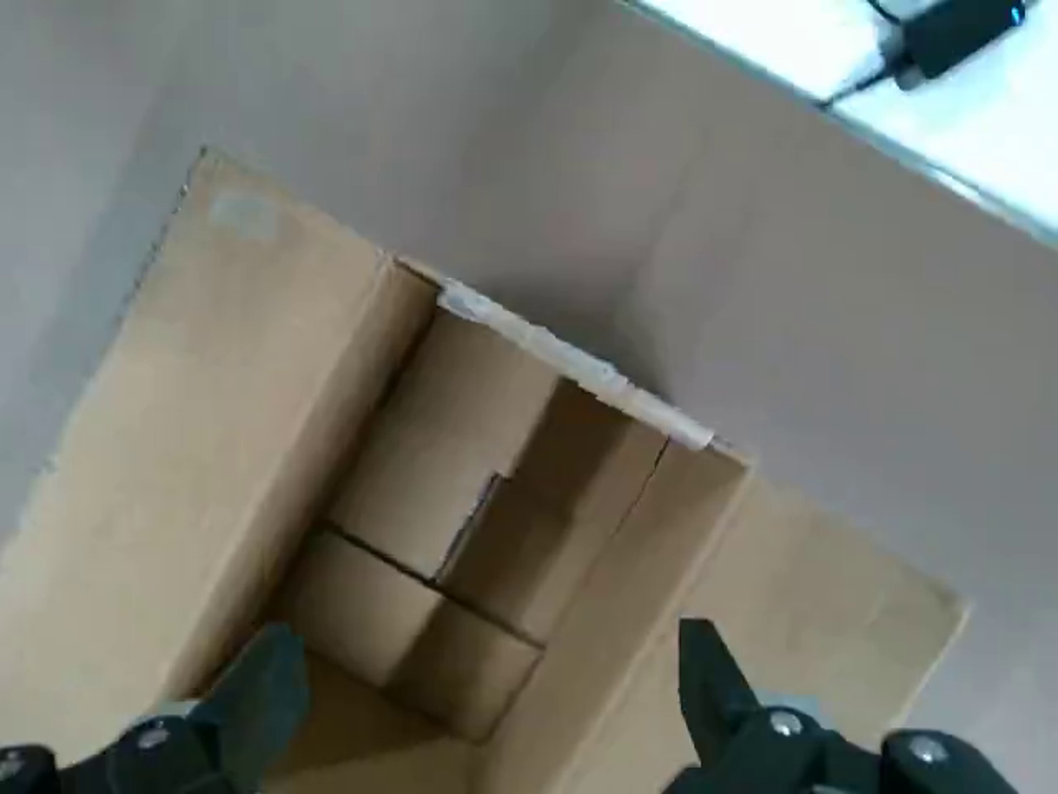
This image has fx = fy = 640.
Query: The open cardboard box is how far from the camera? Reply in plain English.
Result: I'd estimate 21.8 inches.
